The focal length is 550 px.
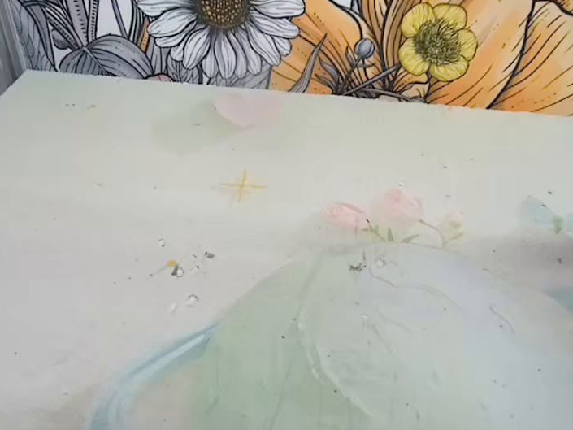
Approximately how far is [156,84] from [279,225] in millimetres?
187

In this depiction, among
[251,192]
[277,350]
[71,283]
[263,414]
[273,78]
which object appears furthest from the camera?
[273,78]

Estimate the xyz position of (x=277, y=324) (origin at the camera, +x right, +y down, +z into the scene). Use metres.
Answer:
(-0.005, 0.050, 0.267)

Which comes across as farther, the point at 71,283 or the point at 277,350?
the point at 71,283

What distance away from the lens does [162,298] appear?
27.8 cm

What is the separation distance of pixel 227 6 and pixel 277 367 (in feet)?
0.925

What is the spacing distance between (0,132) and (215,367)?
247 mm

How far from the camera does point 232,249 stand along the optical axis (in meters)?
0.306

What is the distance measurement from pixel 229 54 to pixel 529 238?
0.265 metres

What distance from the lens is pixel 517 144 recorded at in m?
0.394

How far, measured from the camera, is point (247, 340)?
0.853ft

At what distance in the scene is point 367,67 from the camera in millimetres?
442

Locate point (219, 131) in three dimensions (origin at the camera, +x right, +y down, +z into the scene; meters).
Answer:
(-0.049, -0.056, 0.397)

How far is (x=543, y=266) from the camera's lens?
30.5 cm

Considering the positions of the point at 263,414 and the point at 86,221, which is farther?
the point at 86,221

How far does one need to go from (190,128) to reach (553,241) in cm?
25.0

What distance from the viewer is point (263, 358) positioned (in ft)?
0.830

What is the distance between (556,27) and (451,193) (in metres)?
0.160

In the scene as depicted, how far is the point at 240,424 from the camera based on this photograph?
227mm

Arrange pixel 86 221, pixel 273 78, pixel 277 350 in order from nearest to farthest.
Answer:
pixel 277 350 → pixel 86 221 → pixel 273 78

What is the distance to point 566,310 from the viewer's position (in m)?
0.281

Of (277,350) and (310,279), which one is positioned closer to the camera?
(277,350)

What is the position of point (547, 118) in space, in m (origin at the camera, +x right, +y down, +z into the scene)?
(0.201, -0.070, 0.424)
